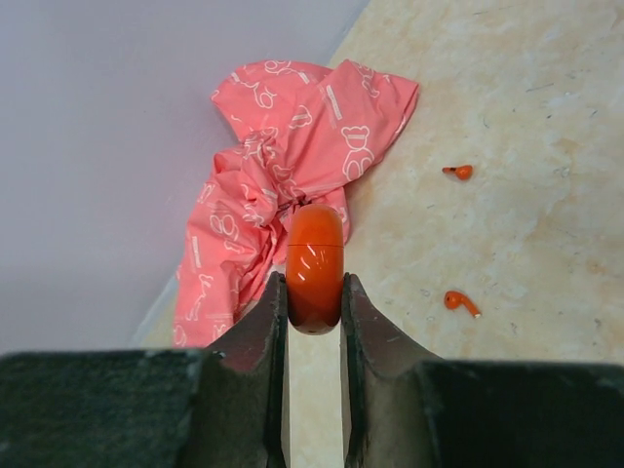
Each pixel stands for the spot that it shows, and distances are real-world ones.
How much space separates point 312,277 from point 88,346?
2.142 ft

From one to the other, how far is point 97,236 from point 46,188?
0.10 meters

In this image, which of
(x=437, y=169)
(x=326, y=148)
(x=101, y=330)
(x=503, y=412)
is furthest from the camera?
(x=101, y=330)

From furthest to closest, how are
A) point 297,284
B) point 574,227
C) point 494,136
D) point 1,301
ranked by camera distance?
point 1,301, point 494,136, point 574,227, point 297,284

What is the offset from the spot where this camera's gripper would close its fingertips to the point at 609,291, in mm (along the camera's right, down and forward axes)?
(204, 20, 114)

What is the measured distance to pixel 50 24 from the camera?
1.454 feet

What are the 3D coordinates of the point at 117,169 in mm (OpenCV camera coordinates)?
(-287, -94, 544)

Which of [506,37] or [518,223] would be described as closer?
[518,223]

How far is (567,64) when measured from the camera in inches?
14.02

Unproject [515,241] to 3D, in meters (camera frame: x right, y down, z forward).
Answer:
(0.167, 0.006, 0.319)

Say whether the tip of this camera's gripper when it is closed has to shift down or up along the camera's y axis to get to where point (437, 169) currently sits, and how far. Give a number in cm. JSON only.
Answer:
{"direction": "up", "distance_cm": 8.8}

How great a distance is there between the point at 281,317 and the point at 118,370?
0.226 ft

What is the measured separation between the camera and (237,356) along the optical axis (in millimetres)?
75

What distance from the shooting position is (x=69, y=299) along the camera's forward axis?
0.58m

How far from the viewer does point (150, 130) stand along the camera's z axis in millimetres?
548

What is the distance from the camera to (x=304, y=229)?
12.7 centimetres

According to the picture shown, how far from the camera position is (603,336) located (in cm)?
25.5

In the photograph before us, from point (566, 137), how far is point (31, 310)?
705 mm

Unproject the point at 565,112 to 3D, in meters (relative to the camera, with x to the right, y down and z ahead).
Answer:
(0.222, -0.109, 0.337)

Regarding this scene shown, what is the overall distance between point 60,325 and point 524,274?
641 millimetres

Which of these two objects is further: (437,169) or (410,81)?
(410,81)

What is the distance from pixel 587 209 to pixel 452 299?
0.12m

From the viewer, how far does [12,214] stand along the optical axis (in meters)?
0.50

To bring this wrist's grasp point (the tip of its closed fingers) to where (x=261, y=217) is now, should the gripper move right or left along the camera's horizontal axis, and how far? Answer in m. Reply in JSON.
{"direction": "left", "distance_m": 0.065}

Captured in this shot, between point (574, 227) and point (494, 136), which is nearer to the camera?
point (574, 227)

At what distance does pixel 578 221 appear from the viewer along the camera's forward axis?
0.963ft

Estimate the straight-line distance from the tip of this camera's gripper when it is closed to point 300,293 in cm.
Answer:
2.6
